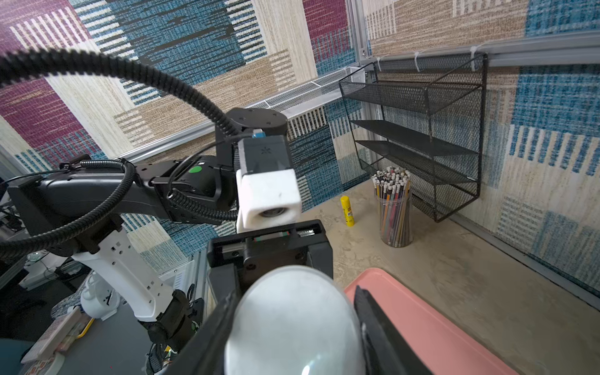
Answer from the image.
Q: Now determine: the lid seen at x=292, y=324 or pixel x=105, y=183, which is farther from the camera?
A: pixel x=105, y=183
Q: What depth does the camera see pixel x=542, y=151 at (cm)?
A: 37.8
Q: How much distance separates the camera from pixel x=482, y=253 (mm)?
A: 478
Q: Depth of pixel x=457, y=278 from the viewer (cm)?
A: 45.3
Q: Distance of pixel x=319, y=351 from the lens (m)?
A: 0.083
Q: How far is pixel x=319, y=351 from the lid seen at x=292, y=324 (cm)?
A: 1.3
